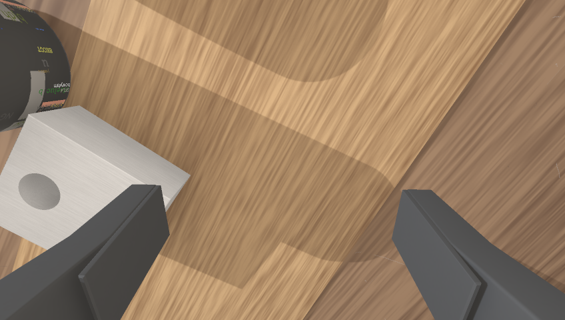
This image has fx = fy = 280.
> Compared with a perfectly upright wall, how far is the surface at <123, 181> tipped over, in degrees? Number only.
90
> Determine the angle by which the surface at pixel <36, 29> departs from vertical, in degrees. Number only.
0
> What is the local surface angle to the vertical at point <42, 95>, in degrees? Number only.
0
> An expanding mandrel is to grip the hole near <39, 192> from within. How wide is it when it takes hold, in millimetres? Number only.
22
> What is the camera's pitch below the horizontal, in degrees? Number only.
72
